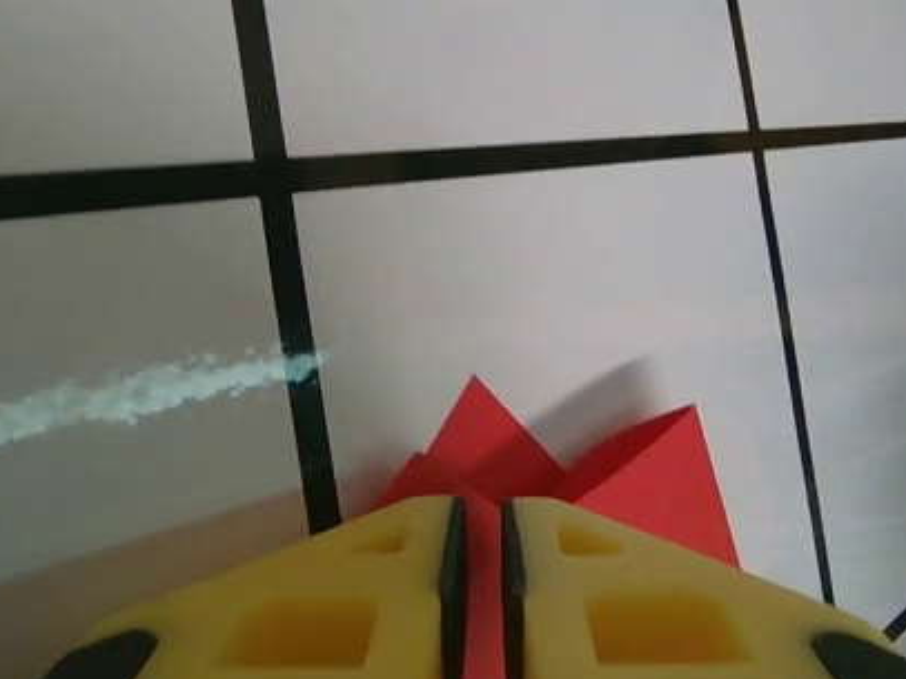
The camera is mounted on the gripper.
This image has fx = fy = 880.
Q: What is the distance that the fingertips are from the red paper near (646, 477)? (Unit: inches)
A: 1.3
